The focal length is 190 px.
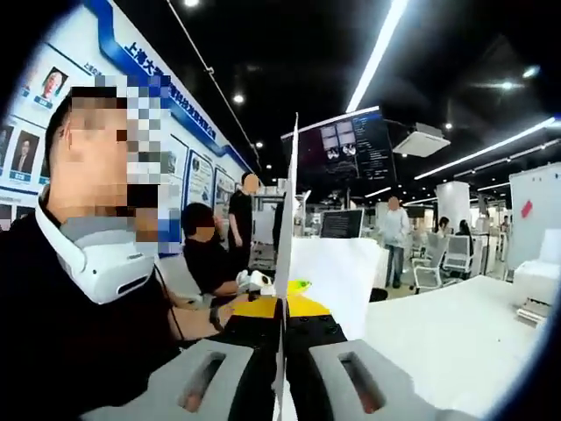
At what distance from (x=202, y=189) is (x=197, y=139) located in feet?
2.179

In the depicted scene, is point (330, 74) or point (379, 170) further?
point (330, 74)

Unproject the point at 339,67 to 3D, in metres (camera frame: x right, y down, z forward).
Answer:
(0.727, -1.806, 1.666)

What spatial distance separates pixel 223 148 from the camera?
291.9 cm

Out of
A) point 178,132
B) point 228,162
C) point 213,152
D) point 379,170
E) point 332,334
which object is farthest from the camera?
point 228,162

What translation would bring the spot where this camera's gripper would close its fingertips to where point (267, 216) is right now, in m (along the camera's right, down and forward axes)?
(-0.341, 0.025, 4.504)

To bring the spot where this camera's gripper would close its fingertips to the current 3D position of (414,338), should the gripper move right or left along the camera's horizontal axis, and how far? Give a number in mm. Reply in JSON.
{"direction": "right", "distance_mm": 350}

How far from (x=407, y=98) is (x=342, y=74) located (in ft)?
3.557

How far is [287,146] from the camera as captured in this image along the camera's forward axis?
101.2 cm

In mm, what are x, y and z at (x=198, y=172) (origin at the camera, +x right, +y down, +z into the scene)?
(-1031, -509, 2110)

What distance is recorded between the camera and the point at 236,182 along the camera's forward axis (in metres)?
3.670

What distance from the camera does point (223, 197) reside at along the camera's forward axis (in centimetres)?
299.5

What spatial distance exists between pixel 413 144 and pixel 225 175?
3447mm

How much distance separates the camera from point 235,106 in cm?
263.3

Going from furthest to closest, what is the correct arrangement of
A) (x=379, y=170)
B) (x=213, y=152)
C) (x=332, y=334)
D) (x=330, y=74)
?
(x=213, y=152) > (x=330, y=74) > (x=379, y=170) > (x=332, y=334)

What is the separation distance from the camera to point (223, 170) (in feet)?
9.773

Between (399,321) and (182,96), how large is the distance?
7.988 ft

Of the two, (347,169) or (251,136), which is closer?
(347,169)

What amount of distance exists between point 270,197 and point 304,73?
3394mm

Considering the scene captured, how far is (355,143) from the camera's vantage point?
0.754m

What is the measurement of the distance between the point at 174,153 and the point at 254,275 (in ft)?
5.607

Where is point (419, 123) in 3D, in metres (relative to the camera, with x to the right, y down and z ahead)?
(2.314, -1.501, 2.157)

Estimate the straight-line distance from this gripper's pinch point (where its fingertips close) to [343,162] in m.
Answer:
0.803

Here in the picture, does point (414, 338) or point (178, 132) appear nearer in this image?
point (414, 338)

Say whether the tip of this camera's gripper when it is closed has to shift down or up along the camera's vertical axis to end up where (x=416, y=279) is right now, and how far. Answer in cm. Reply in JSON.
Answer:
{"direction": "down", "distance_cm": 65.9}

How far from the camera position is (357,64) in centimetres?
154.4

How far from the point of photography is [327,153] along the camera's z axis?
86.2 cm
